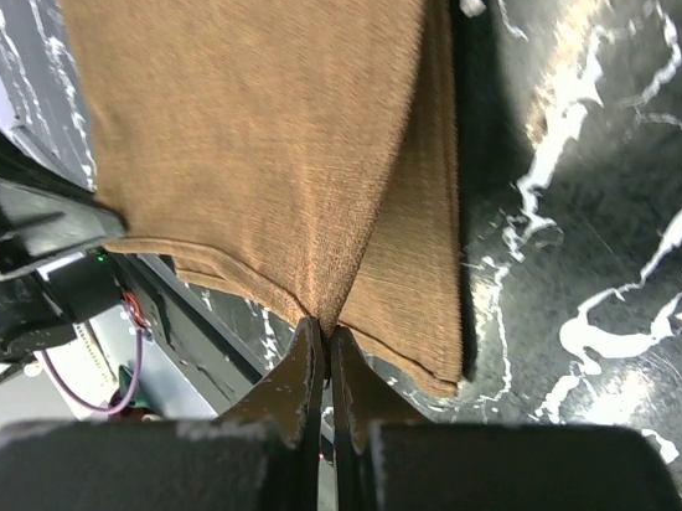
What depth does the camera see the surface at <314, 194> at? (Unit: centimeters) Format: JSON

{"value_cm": 18.9}

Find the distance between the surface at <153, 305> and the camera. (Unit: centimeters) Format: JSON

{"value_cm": 46.8}

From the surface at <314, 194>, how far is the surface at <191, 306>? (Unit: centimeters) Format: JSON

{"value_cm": 27.9}

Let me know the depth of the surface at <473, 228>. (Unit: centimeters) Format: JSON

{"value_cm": 15.8}

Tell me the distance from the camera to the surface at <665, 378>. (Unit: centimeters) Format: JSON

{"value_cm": 13.2}

